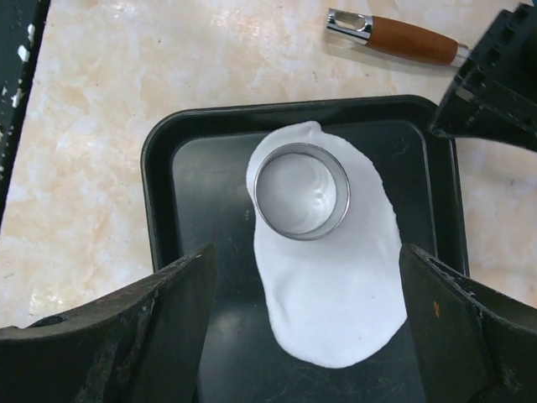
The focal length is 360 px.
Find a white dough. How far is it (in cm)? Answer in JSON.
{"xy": [329, 276], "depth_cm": 29.3}
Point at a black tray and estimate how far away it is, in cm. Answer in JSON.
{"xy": [200, 143], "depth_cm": 28.1}
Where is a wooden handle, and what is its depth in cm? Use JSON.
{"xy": [400, 39], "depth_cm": 28.7}
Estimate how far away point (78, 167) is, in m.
0.266
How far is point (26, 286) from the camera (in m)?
0.260
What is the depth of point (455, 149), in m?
0.293
